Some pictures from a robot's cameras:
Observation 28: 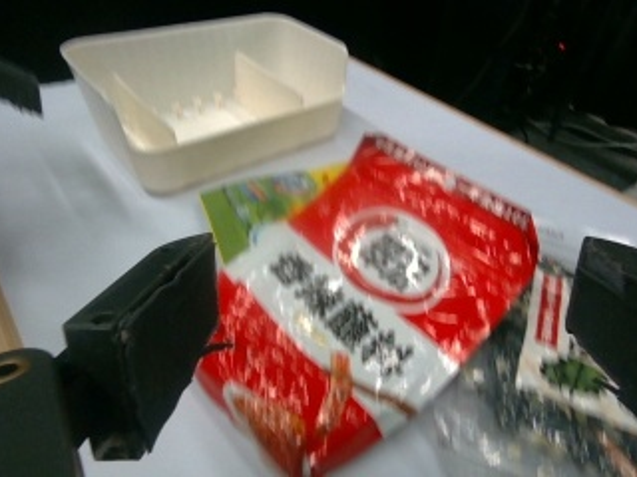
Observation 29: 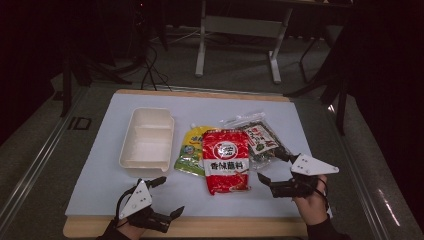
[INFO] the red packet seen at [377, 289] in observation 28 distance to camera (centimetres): 27.9
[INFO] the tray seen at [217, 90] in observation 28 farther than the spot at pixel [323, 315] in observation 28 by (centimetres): 23.0
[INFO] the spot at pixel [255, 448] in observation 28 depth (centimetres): 23.2
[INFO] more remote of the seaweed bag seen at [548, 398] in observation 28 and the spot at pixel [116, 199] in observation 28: spot at pixel [116, 199] in observation 28
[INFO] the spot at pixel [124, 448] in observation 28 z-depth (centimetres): 7.3
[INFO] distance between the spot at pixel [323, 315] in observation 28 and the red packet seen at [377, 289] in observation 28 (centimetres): 3.9
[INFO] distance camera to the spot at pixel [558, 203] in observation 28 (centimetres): 41.0
